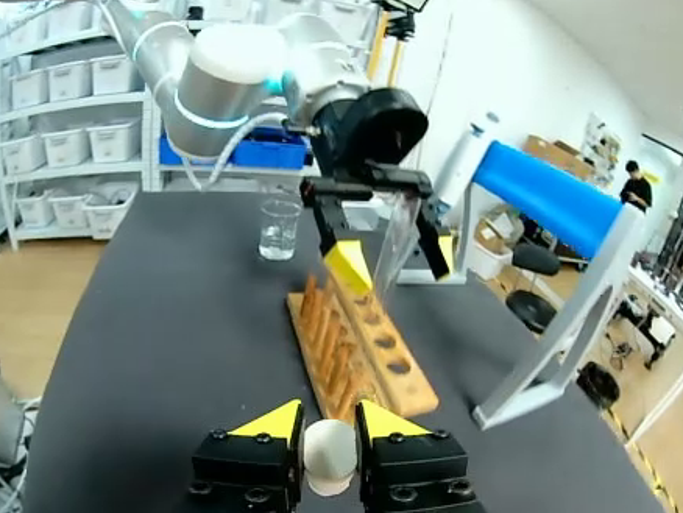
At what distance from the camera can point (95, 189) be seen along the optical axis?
1.680m

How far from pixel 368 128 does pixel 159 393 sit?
0.314 meters

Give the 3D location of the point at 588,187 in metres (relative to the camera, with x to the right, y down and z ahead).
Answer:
(0.258, -0.078, 0.268)

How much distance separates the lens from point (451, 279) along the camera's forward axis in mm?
576

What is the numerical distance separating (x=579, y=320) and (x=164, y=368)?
42.4cm

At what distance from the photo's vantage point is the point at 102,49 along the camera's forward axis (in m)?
1.427

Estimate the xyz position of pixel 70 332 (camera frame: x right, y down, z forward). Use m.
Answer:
(-0.331, 0.085, 0.293)

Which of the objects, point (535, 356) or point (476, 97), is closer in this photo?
point (535, 356)

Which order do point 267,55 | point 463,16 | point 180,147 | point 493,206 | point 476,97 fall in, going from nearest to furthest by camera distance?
1. point 267,55
2. point 180,147
3. point 463,16
4. point 476,97
5. point 493,206

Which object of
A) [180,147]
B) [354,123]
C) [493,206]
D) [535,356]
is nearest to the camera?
[354,123]

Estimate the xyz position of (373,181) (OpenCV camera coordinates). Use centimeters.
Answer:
(2.8, -6.7, 28.8)

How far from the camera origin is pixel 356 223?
68.9cm

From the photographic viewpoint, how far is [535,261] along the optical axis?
4.788 feet

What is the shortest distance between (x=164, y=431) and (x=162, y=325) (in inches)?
5.86

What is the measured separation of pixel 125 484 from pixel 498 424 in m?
0.388

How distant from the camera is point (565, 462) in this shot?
26.4 cm

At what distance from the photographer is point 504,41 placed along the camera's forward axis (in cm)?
234.3

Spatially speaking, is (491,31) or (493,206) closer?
(491,31)

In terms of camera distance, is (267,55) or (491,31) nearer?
(267,55)

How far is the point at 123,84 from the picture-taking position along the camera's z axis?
1.365 meters

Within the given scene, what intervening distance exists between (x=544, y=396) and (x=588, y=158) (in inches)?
178.69

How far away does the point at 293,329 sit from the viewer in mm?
397

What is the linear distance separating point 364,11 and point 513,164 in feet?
5.698
